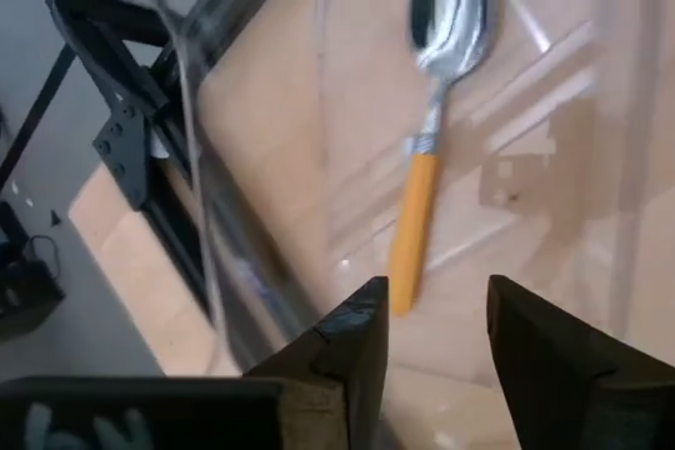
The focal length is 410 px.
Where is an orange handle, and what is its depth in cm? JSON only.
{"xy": [408, 250], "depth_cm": 22.1}
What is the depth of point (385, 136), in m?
0.215
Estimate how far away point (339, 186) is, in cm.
23.6
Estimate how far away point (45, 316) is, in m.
1.954
